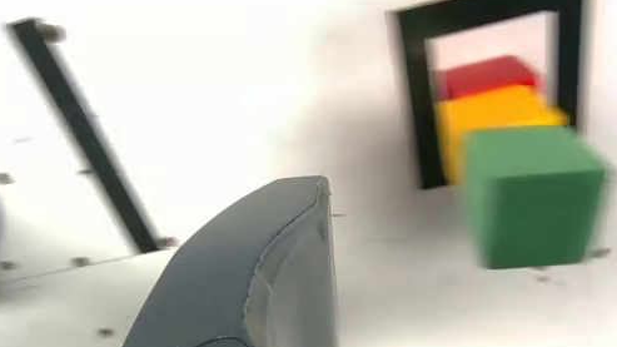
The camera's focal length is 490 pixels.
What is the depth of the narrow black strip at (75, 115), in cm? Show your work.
True size: about 14.8 cm
Endpoints: (21, 22), (154, 250)
Apparent size = sqrt((154 - 21)^2 + (250 - 22)^2) = 264 px
Depth = focal length * true size / apparent size = 490 * 14.8 / 264 = 27.5 cm
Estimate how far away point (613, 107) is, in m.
0.27
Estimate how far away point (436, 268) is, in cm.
33.5
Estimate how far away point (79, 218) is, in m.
0.31
